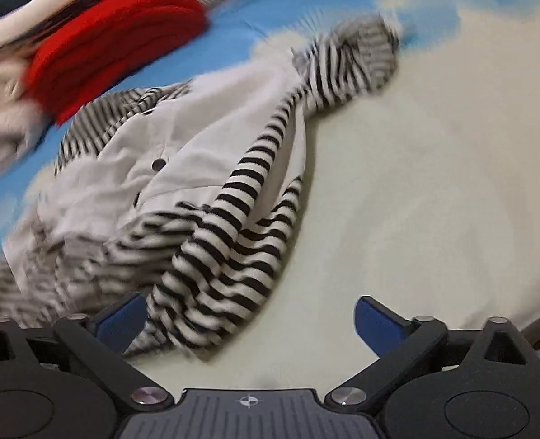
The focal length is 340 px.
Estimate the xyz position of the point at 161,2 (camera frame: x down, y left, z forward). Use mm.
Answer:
(-615, 299, 783)

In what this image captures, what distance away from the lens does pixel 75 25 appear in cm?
74.3

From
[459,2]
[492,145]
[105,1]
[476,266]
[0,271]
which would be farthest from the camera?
[105,1]

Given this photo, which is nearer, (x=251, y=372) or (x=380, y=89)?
(x=251, y=372)

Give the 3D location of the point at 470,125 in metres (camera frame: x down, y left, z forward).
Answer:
(-0.109, -0.237, 0.338)

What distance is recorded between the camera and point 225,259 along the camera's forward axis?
0.299 metres

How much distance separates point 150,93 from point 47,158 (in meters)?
0.371

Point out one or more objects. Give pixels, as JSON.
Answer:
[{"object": "garment", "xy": [181, 205]}]

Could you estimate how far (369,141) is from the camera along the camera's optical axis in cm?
37.4

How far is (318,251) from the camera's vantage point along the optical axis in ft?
1.016

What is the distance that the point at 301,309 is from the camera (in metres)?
0.279

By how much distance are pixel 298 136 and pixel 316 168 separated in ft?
0.139

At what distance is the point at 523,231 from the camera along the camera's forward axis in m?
0.243

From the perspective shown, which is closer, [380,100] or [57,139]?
[380,100]

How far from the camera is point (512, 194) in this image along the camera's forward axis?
269 millimetres

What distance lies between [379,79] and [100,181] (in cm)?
42.8

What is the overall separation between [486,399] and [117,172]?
49.9cm

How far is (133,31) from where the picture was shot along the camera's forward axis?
31.26 inches
